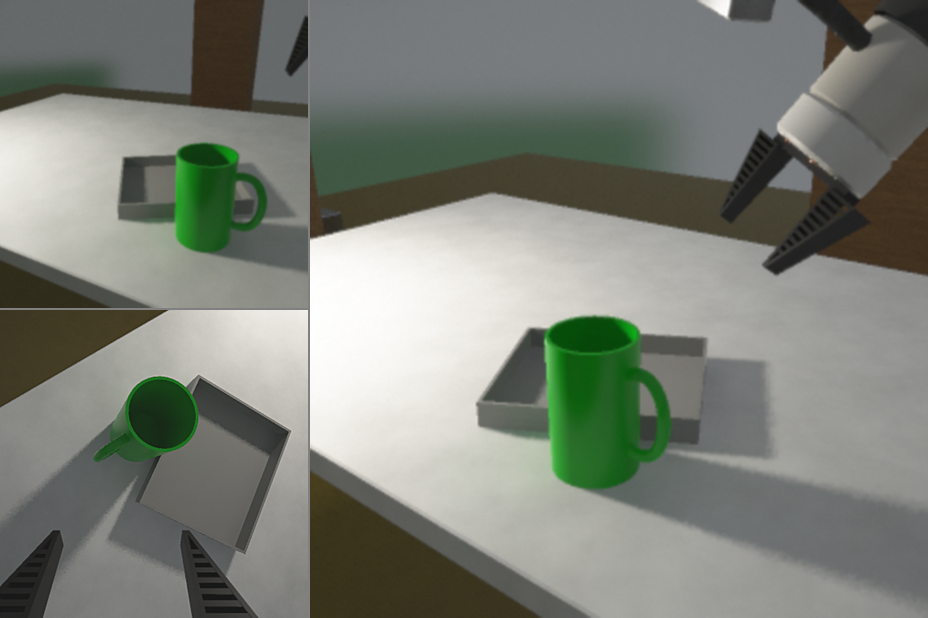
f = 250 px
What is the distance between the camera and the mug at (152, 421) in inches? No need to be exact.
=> 14 inches
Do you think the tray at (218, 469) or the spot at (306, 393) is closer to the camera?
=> the tray at (218, 469)
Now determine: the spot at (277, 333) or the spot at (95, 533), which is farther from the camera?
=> the spot at (277, 333)
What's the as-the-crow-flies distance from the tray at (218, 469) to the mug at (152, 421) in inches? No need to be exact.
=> 5 inches
